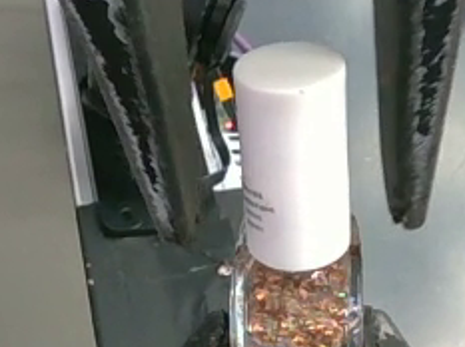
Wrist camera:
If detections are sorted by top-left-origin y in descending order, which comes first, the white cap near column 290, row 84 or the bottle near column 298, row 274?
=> The bottle
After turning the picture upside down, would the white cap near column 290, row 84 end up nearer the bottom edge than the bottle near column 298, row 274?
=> Yes
